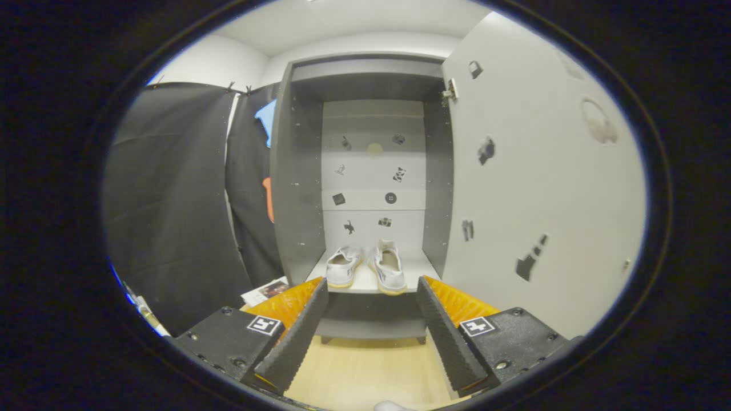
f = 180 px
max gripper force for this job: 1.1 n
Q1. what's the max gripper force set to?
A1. it's set to 1.1 n.

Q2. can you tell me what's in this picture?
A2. a wide, round view of an open grey cabinet with a pair of white shoes on a shelf, dark stickers on its back and door, and two gripper fingers in front.

Q3. Say the depth of the spot at 298,152.
A3. I'd estimate 16.9 inches.

Q4. How far does the camera sit from the shoe cabinet at 297,188?
A4. The depth is 17.0 inches.

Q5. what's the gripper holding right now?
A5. nothing, it's empty

